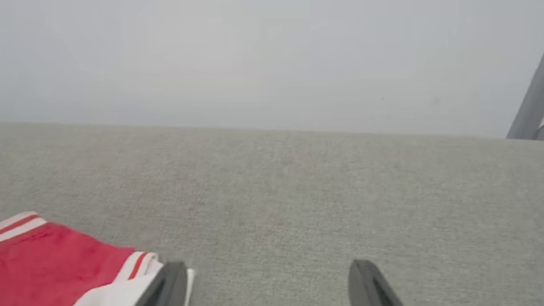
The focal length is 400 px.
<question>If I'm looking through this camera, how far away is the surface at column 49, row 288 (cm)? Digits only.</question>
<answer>22.7</answer>
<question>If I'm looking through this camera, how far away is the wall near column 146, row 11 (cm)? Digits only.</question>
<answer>47.2</answer>
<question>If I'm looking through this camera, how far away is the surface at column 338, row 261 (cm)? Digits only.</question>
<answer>25.4</answer>
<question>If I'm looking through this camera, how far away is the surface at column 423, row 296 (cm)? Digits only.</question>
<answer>23.4</answer>
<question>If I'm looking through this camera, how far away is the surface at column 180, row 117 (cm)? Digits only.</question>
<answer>55.2</answer>
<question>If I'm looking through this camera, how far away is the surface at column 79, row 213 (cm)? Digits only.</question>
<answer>29.2</answer>
